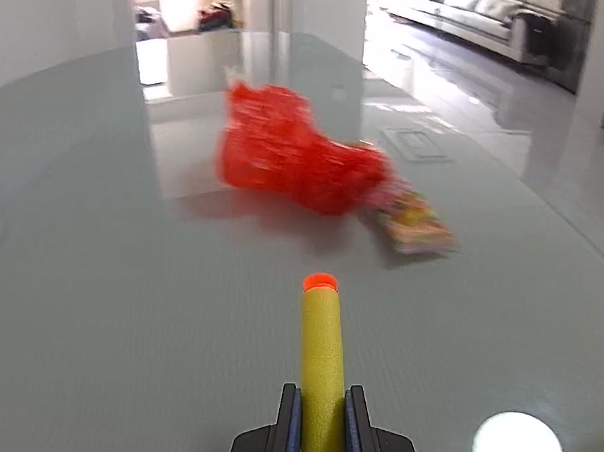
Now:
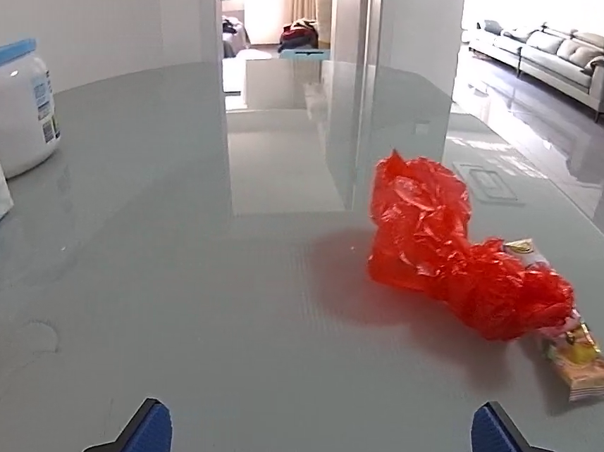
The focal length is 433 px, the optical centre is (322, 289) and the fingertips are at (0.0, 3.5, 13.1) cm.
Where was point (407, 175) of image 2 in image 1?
[251, 98]
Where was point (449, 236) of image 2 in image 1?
[287, 139]
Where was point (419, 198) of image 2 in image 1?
[260, 112]
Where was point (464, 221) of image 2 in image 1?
[304, 128]
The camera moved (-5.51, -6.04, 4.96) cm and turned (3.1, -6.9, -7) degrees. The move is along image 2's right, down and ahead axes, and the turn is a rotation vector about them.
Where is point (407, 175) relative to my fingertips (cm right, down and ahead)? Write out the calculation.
Same point in image 1: (251, 98)
Lens distortion: too large to triangulate
Depth by eye ~ 27.8 cm
Right of the camera ~ 5.6 cm
Down from the camera ~ -7.6 cm
From the fingertips = (right, down, depth) - fingertips = (5.6, -7.6, 27.8) - (0.0, 3.5, 13.1) = (5.6, -11.1, 14.7) cm
Between the fingers? no
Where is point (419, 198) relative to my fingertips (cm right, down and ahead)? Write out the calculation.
Same point in image 1: (260, 112)
Lens distortion: too large to triangulate
Depth by eye ~ 26.2 cm
Right of the camera ~ 6.1 cm
Down from the camera ~ -5.7 cm
From the fingertips = (right, down, depth) - fingertips = (6.1, -5.7, 26.2) - (0.0, 3.5, 13.1) = (6.1, -9.2, 13.1) cm
Between the fingers? no
